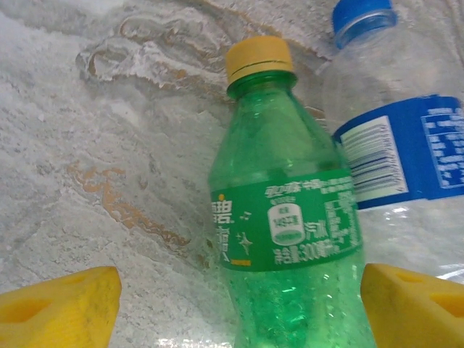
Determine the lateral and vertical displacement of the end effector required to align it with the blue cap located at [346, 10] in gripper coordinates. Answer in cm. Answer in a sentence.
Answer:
Aligning the claw with the blue cap located at [346, 10] in gripper coordinates takes 6 centimetres right and 9 centimetres up.
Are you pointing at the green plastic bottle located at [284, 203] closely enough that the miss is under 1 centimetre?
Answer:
Nope.
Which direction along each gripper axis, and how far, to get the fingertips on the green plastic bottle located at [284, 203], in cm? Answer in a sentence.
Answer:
Using the gripper's own axes, the move from the fingertips to the green plastic bottle located at [284, 203] is 2 centimetres right, 2 centimetres up and 2 centimetres forward.
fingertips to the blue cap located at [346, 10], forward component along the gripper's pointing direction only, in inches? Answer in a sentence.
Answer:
The along-axis distance from the fingertips to the blue cap located at [346, 10] works out to 4 inches.
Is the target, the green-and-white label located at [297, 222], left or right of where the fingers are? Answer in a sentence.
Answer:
In this image, the green-and-white label located at [297, 222] sits on the gripper's right.
